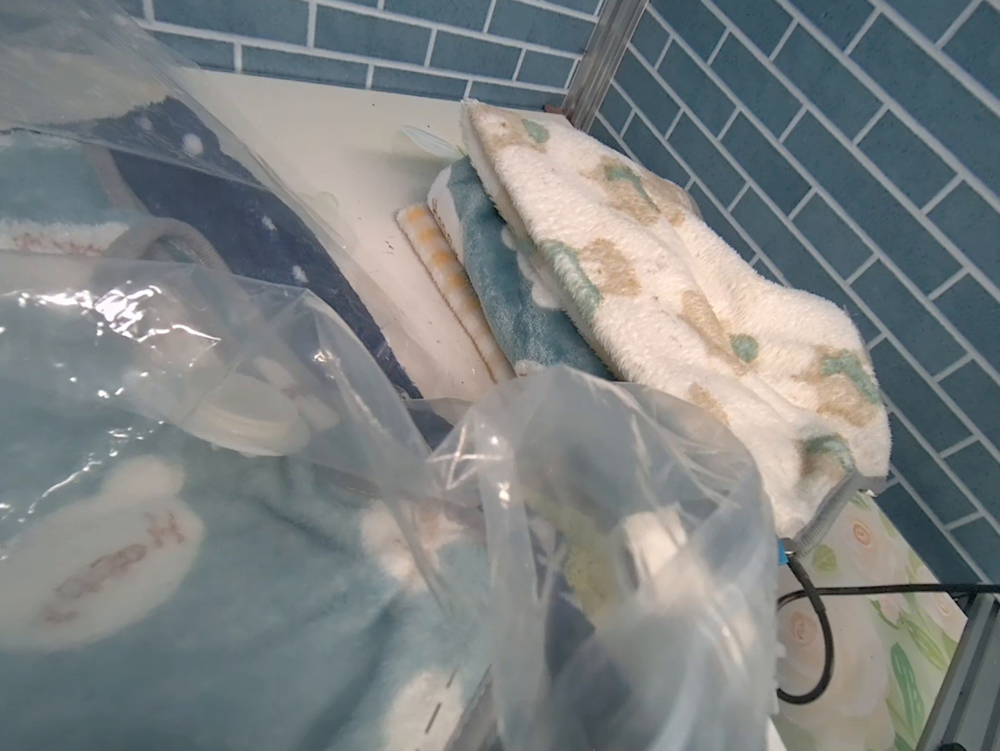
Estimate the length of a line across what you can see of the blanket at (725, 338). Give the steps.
Actual size ≈ 34.2 cm
Opposite edges: (488, 106), (866, 476)
Apparent size = √((866 − 488)² + (476 − 106)²) = 529 px
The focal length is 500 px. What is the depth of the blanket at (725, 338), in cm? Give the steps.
Distance from the camera = focal length × actual size ÷ apparent size = 500 × 34.2 ÷ 529 = 32.3 cm
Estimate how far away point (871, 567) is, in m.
0.457
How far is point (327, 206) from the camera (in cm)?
37.7
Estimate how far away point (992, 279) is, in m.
0.442
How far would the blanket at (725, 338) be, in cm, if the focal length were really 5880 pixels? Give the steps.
Distance from the camera = focal length × actual size ÷ apparent size = 5880 × 34.2 ÷ 529 = 380.1 cm
